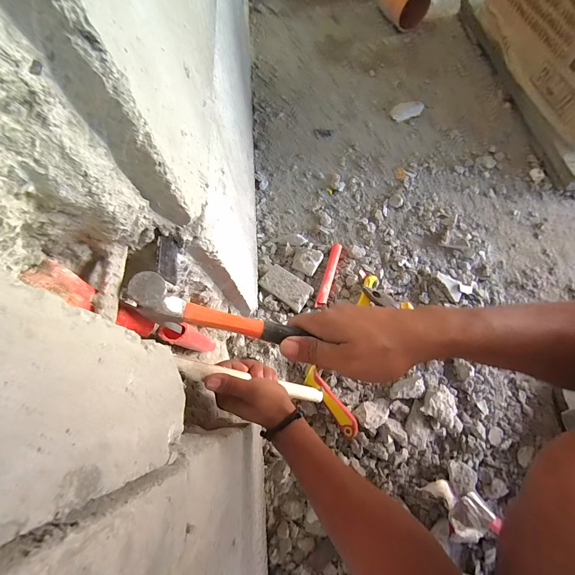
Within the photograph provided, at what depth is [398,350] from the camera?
8.77 inches

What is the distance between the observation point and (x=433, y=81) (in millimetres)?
837

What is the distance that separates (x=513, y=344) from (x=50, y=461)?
28.3 cm

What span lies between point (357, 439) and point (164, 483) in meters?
0.407

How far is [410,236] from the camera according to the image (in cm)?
64.3

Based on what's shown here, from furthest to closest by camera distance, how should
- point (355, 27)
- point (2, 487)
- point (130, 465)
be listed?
1. point (355, 27)
2. point (130, 465)
3. point (2, 487)

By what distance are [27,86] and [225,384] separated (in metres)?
0.277

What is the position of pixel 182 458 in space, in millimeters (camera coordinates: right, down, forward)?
(-66, 106, 178)

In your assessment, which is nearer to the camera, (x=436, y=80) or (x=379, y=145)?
(x=379, y=145)

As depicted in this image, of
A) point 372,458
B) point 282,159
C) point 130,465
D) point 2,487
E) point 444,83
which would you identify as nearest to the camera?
point 2,487

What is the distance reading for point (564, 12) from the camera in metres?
0.632

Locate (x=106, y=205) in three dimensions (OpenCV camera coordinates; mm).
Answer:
(-100, -45, 158)

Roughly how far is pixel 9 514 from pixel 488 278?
0.721 metres

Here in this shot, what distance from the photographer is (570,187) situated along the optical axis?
65.7 cm

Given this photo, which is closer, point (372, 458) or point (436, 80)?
point (372, 458)

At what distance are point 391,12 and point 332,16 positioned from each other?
195 mm

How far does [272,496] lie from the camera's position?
0.457 metres

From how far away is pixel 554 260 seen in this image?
2.000 feet

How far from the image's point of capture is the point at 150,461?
12.5 cm

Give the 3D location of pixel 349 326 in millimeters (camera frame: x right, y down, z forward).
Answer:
(51, 32, 236)

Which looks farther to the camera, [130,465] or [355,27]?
[355,27]

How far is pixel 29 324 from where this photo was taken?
72mm

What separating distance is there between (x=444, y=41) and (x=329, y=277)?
89.4 centimetres
